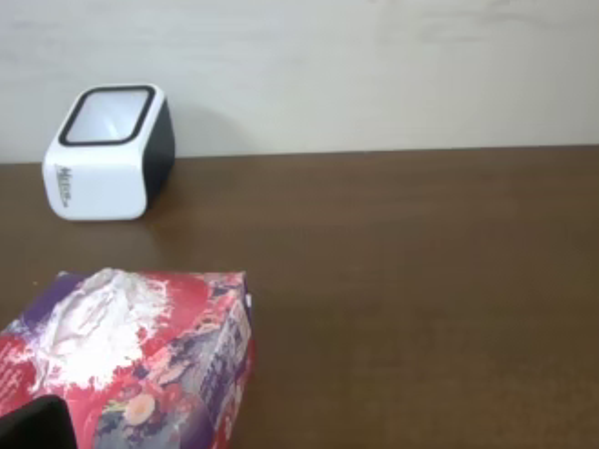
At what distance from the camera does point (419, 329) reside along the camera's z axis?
0.370 m

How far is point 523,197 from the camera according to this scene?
19.81 inches

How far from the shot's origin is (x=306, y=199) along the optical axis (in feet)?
1.791

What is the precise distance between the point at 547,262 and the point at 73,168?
393 millimetres

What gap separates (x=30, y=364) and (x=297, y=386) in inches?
5.40

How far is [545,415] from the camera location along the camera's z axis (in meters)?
0.300

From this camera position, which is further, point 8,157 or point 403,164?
point 8,157

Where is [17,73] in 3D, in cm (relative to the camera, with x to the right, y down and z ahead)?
(-29.1, -15.8, 64.1)

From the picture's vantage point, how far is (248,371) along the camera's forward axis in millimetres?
346

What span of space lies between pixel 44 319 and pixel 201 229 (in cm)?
20.8

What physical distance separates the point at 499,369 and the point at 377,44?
14.02 inches

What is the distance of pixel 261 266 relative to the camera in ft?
1.494

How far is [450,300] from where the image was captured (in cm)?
39.0

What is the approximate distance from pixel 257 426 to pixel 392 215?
0.239 m

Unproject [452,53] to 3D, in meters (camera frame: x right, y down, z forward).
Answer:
(0.150, -0.168, 0.564)

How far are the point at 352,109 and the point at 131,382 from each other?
407mm

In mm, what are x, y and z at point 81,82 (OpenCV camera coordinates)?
(-225, -148, 637)

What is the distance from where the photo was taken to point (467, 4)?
1.771ft

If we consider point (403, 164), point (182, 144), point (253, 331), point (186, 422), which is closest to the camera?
point (186, 422)

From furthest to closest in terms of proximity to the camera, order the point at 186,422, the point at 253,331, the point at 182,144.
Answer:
1. the point at 182,144
2. the point at 253,331
3. the point at 186,422

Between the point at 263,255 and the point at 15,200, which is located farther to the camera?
the point at 15,200

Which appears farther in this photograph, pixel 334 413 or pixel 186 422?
pixel 334 413

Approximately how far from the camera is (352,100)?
0.604m
